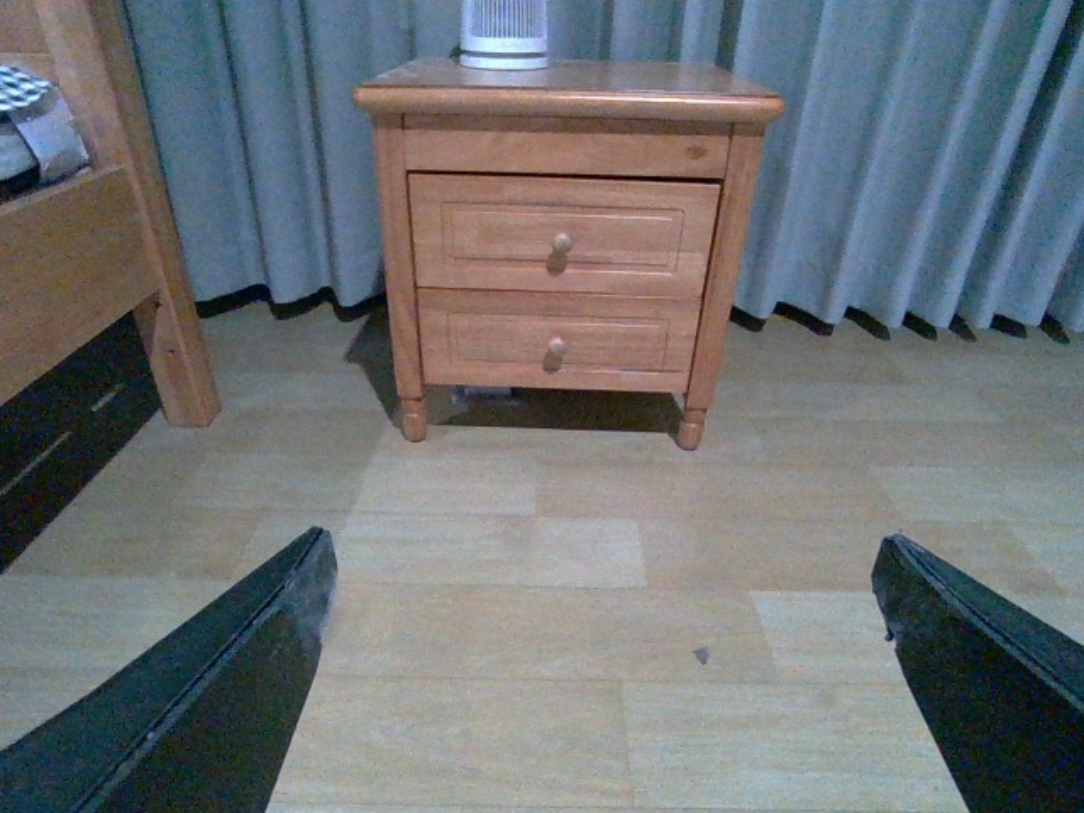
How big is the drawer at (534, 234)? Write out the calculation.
Physical span ≈ 35.7 cm
Edges: (413, 230), (710, 241)
Apparent span = √((710 − 413)² + (241 − 230)²) = 297 px
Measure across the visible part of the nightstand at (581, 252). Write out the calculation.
Physical span ≈ 42.8 cm
Edges: (384, 245), (738, 258)
Apparent span = √((738 − 384)² + (258 − 245)²) = 354 px
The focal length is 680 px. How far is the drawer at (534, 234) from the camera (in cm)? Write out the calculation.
Distance = focal length × physical span / apparent span = 680 × 35.7 / 297 = 81.7 cm
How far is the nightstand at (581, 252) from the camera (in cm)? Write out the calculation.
Distance = focal length × physical span / apparent span = 680 × 42.8 / 354 = 82.2 cm
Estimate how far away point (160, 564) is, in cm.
77.7
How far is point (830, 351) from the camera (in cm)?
132.2
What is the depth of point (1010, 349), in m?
1.348
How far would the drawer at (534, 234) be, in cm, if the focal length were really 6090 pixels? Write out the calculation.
Distance = focal length × physical span / apparent span = 6090 × 35.7 / 297 = 732.0 cm
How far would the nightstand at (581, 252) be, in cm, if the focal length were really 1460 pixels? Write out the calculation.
Distance = focal length × physical span / apparent span = 1460 × 42.8 / 354 = 176.5 cm
